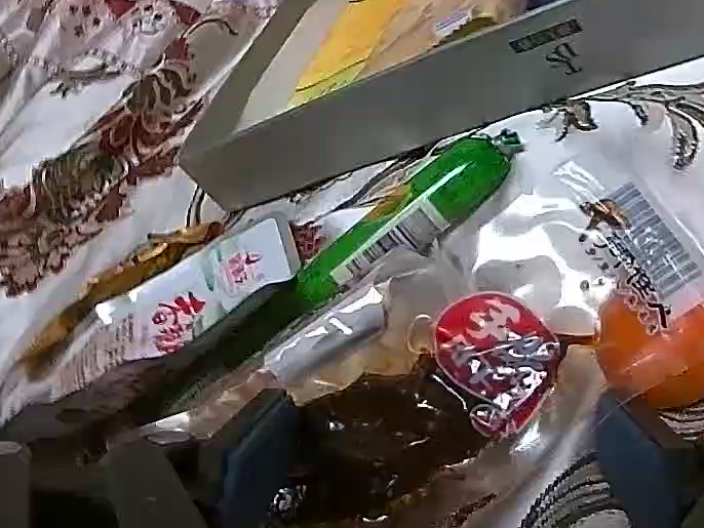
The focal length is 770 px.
I'd like to know the width of the red label at x=495, y=348. (Unit: millimetres)
=> 27 millimetres.
How much distance separates the camera from the red label at x=495, y=348 (millimetres)?
=> 151 millimetres.
